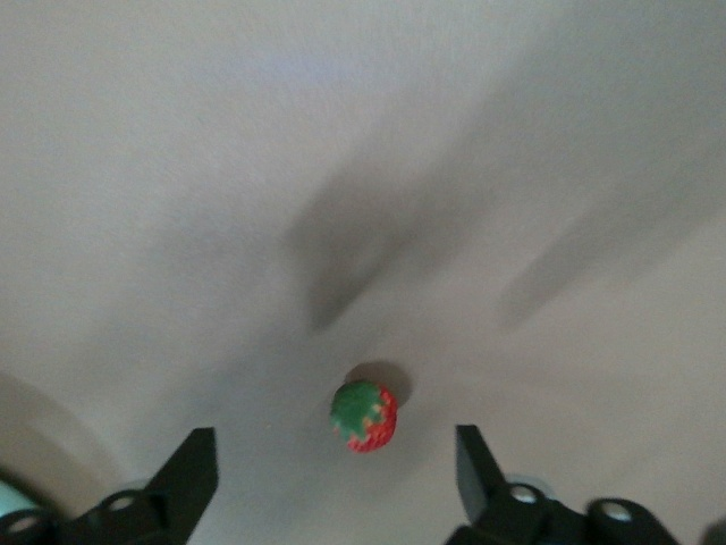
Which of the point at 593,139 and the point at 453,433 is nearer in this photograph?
the point at 593,139

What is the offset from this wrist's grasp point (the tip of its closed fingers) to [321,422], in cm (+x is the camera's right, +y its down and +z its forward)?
(-1.1, 1.4, 5.4)

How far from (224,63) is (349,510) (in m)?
0.228

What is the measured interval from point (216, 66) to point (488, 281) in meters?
0.134

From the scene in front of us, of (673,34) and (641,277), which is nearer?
(673,34)

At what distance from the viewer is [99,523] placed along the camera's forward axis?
98 millimetres

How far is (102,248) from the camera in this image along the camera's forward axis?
0.184 m

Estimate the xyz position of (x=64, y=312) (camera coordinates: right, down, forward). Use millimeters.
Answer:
(-136, 17, 197)

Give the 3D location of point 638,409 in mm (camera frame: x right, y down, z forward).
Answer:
(132, 65, 210)

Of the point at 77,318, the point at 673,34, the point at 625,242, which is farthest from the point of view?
the point at 77,318

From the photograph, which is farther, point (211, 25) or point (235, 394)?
point (235, 394)

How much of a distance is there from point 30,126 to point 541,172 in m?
0.195

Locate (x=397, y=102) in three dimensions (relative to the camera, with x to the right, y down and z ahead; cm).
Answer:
(1.1, -6.2, 15.9)

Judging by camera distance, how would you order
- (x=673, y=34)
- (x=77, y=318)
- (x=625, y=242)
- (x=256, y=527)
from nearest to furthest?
(x=673, y=34) → (x=625, y=242) → (x=77, y=318) → (x=256, y=527)

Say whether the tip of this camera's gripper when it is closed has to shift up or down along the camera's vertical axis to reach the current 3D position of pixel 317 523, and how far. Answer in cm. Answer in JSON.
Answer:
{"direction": "down", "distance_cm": 8.2}

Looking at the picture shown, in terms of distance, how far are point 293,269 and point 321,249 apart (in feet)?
0.051

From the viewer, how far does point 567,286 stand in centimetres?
18.6

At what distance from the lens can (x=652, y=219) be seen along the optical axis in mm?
174

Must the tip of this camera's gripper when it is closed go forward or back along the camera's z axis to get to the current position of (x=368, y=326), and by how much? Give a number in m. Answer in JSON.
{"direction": "forward", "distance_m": 0.033}

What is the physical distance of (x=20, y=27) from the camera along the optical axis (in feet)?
0.499

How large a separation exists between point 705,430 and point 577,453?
61mm

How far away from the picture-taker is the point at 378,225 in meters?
0.178

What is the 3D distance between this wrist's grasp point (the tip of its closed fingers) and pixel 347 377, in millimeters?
45

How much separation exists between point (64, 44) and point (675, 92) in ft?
0.713

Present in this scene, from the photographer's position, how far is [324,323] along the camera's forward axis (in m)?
0.197

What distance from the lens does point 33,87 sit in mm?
159

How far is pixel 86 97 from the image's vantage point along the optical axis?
0.527ft
